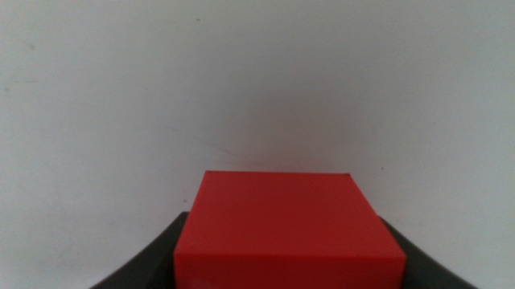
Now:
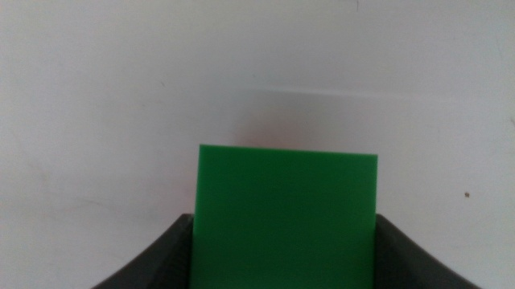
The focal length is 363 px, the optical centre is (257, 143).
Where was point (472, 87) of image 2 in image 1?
out of view
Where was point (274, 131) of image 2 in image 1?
[238, 124]
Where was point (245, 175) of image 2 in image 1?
moved
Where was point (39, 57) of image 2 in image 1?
out of view
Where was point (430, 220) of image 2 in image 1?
[488, 243]
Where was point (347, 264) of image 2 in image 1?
moved
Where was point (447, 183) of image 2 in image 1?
out of view
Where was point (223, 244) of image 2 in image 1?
moved
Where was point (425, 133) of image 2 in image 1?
[497, 113]
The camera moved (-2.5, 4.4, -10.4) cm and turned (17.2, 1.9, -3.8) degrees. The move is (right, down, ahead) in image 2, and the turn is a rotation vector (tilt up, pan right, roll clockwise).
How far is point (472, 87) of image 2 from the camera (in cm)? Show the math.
In image 1: out of view, so can't triangulate
Estimated depth ≈ 24.5 cm
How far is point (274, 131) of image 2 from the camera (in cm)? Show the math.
In image 1: (238, 124)
Lens distortion: small
Without the rotation = (238, 124) rotated by (-17.2, -1.9, 3.8) degrees = (223, 233)
Shift in y = 233 - 131 = 102 px
Pixels from centre = 233 - 143 = 90 px
Depth = (focal length × move down - pixels from centre × move ahead) / shift = (363 × 4.4 - 90 × (-10.4)) / 102 = (1597.2 - (-936)) / 102 = 2533.2 / 102 = 24.8 cm
